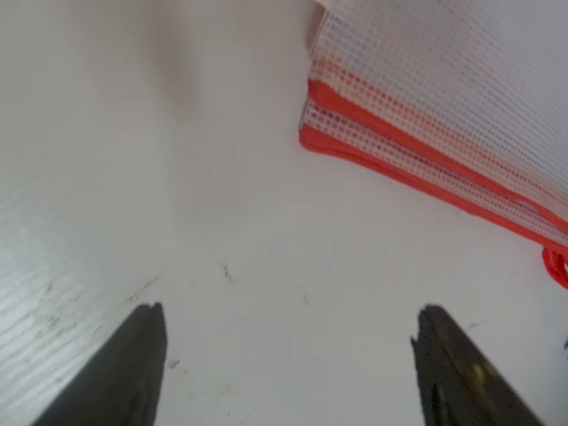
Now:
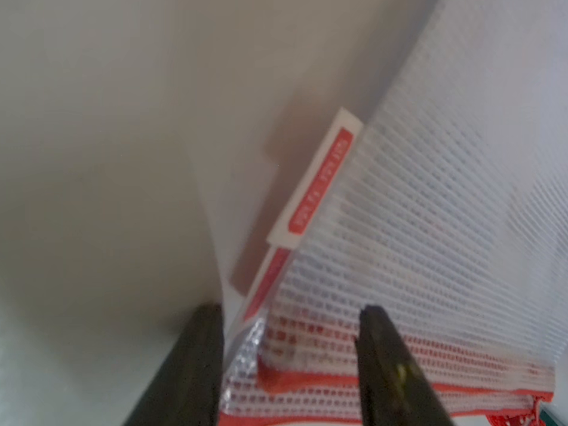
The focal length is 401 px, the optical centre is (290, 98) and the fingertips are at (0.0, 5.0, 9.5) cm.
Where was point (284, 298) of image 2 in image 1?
[323, 45]
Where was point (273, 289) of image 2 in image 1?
[316, 37]
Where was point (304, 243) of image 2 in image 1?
[333, 6]
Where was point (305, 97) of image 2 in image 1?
out of view
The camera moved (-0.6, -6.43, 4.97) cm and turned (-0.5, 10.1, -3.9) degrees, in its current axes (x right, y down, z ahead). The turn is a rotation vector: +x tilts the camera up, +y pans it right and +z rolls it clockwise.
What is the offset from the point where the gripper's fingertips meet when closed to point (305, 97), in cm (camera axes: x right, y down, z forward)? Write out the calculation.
Same point in image 1: out of view, so can't triangulate
Depth by eye: about 9.1 cm
Right of the camera = (x - centre x) * depth / focal length = (305 - 290) * 9.1 / 401 = 0.3 cm
Down from the camera = (y - centre y) * depth / focal length = (97 - 98) * 9.1 / 401 = 0.0 cm
Offset = (right, down, depth) - fingertips = (0.3, 0.0, 9.1) - (0.0, 5.0, 9.5) = (0.3, -5.0, -0.4) cm
Is that point where the fingertips would close? no
